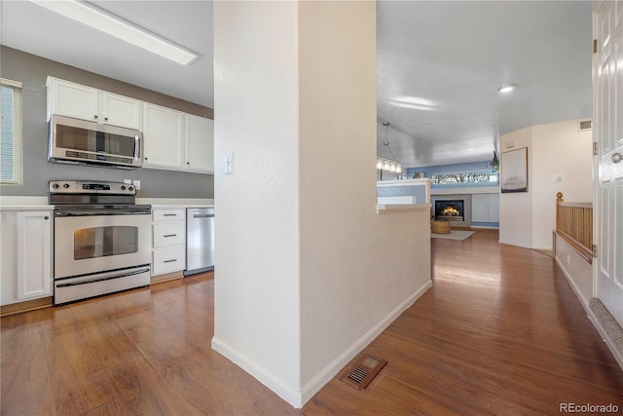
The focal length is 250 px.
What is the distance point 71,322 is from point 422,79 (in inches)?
170

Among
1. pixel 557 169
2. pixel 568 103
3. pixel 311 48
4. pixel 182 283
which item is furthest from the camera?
pixel 557 169

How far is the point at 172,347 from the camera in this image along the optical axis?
1.62 m

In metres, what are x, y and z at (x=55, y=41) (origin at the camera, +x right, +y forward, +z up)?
(-2.38, 2.31, 1.55)

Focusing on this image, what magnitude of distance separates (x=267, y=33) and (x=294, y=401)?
181 cm

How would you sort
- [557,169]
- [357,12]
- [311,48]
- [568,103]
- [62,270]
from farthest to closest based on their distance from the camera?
[557,169] → [568,103] → [62,270] → [357,12] → [311,48]

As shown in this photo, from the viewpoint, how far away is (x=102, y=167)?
9.61 ft

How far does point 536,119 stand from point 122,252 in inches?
268

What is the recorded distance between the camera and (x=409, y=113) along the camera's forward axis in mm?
4348

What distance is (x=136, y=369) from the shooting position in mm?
1408

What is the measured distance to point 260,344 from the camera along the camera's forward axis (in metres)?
1.34

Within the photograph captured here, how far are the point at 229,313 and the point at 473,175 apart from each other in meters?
10.7

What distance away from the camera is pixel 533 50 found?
2.55m

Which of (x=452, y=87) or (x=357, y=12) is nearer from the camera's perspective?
(x=357, y=12)

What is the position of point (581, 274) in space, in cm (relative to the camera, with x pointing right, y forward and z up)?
(253, 233, -62)

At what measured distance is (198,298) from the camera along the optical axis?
2.47 meters

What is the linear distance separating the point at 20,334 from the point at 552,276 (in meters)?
5.22

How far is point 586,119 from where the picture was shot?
176 inches

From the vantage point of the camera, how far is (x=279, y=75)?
1.22 meters

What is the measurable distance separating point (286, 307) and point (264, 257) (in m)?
0.27

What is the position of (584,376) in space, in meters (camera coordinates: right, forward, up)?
(1.45, 1.32, -0.89)

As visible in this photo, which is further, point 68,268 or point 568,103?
point 568,103

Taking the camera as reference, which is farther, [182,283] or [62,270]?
[182,283]
